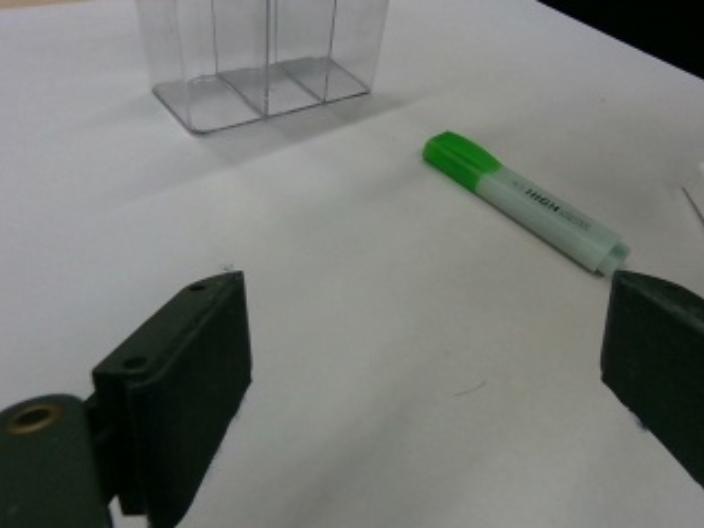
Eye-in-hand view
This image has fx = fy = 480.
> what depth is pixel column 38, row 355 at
About 0.166 meters
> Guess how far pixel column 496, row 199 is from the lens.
About 0.250 meters
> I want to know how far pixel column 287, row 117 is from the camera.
About 0.288 meters
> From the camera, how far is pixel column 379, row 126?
About 0.297 meters
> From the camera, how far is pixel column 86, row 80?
About 0.286 meters
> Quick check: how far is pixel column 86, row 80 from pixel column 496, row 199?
About 0.242 meters
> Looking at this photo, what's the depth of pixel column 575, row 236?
About 0.228 meters
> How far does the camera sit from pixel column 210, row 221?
About 0.220 meters
